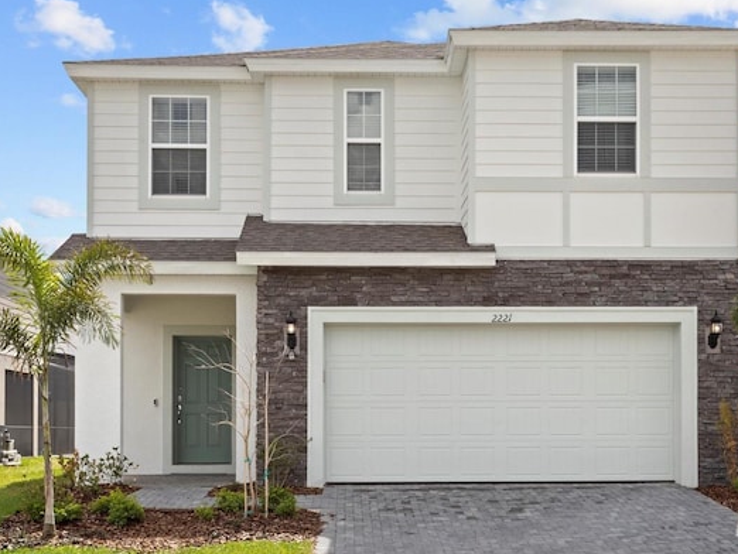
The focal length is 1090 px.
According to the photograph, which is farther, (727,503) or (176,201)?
(176,201)

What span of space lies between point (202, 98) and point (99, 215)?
7.28 feet

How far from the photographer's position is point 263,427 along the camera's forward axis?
1421 centimetres

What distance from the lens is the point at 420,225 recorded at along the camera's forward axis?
1499cm

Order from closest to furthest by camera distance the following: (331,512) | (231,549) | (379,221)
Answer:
1. (231,549)
2. (331,512)
3. (379,221)

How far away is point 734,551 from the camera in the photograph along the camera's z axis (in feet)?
34.1

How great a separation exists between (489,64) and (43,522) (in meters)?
7.81

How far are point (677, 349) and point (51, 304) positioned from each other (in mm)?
7930

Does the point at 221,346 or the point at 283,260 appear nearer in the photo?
the point at 283,260

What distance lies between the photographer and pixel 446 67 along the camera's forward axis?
14885mm

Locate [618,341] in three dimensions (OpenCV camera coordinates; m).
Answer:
(3.31, 0.85, 14.36)

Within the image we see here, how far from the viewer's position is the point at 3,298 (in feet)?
86.2

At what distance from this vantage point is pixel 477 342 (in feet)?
47.1

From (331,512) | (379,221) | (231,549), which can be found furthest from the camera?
(379,221)

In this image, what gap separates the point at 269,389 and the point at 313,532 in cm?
327

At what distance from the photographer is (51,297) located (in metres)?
11.2

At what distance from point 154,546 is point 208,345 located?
6225 mm

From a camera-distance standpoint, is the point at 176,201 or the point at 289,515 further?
the point at 176,201

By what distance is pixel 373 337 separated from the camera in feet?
47.2

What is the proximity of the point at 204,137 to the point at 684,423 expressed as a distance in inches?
303

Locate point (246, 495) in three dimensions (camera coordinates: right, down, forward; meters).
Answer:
(-1.33, 2.38, 11.92)

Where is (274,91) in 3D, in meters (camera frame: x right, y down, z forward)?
(-1.31, -2.58, 15.07)

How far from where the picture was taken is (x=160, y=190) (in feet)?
50.9
